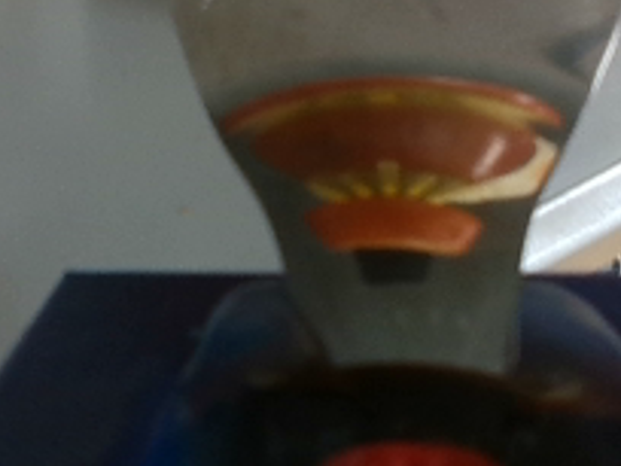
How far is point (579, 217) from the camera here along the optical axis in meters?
0.15

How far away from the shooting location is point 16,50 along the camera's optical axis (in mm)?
149

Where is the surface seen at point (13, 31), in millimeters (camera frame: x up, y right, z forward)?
(33, -48, 149)

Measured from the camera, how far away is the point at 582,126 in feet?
0.49

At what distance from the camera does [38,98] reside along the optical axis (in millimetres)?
149

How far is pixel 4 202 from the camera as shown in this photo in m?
0.15

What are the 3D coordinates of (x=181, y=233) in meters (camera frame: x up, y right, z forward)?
(0.000, -0.021, 0.148)

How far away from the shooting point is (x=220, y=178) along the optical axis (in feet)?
0.49

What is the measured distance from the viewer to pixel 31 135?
148 mm

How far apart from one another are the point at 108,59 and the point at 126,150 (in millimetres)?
15

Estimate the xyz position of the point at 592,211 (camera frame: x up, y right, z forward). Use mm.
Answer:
(4, 46, 152)

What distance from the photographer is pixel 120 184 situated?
0.486 feet

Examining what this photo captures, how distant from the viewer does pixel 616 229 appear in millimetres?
155
